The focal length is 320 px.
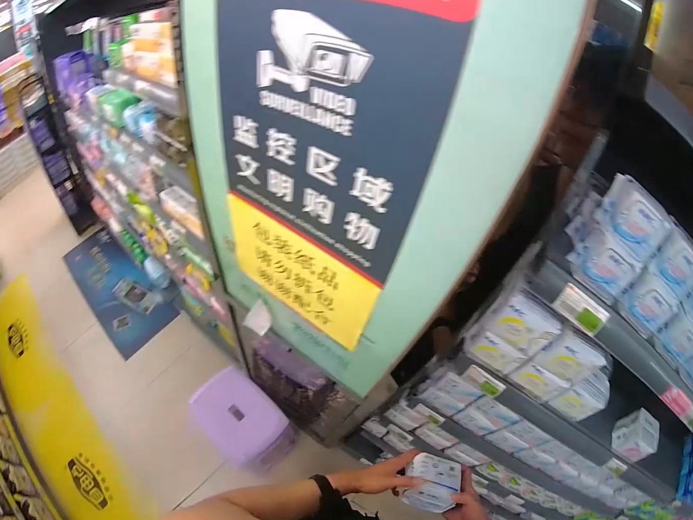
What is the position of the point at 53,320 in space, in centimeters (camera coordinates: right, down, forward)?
(-170.2, 37.4, 122.0)

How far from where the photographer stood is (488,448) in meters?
0.627

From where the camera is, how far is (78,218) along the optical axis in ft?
5.168

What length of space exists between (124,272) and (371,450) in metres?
1.737

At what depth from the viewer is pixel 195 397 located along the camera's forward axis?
965mm

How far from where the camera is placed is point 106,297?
1.459 meters

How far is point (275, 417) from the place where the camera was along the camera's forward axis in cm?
99.5

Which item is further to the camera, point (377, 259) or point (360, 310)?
point (360, 310)

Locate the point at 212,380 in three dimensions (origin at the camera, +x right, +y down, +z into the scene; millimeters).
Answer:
(-458, 429, 972)

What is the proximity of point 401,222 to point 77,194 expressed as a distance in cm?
235.6

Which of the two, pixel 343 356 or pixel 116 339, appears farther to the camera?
pixel 116 339

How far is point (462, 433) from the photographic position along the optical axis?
66.2 cm

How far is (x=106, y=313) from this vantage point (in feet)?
4.609

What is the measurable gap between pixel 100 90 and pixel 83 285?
1.261 meters

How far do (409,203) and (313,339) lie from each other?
0.407 m

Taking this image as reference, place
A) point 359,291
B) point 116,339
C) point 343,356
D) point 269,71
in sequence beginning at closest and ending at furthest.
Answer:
1. point 269,71
2. point 359,291
3. point 343,356
4. point 116,339

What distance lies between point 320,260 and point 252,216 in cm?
13.6

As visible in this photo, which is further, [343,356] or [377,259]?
[343,356]

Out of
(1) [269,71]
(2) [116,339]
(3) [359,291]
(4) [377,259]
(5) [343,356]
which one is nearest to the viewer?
(1) [269,71]

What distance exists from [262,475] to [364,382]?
0.756 meters

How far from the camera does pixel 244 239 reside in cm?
53.7

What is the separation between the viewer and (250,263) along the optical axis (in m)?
0.578

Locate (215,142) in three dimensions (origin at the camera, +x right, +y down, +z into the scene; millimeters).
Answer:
(-195, -180, 423)
